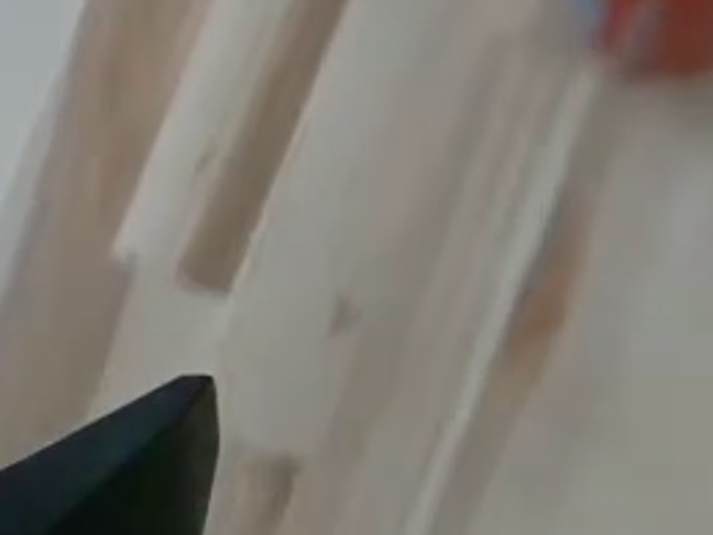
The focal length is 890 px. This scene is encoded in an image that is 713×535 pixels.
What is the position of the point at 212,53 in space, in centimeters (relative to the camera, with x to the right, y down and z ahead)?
(-4.9, -7.3, 30.6)

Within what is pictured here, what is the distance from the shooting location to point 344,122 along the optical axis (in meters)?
0.296

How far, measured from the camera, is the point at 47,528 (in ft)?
0.227

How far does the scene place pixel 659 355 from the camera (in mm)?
271

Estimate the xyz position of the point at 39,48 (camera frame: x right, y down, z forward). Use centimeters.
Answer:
(-11.0, -7.7, 31.8)

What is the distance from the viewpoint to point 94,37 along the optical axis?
31.5cm

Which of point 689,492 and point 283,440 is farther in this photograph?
point 283,440

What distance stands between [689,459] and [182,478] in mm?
213

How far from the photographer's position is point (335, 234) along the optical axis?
0.963ft

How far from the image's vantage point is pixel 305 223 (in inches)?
11.64

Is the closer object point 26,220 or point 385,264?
point 385,264

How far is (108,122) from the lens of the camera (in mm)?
311

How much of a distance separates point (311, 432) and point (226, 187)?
0.086 metres

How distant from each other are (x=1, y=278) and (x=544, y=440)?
191 millimetres

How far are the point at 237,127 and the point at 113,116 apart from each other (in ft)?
0.145

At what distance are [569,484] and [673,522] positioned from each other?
3.3 centimetres

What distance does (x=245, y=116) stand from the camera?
302mm

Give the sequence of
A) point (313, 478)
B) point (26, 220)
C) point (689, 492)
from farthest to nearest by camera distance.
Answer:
point (26, 220) → point (313, 478) → point (689, 492)

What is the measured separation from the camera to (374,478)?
28.5cm

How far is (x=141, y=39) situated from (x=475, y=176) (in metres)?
0.126

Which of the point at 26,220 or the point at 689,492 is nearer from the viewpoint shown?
the point at 689,492

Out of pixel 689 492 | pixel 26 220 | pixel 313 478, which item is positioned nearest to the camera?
pixel 689 492

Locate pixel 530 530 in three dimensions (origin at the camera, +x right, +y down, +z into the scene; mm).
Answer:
(55, 82, 274)
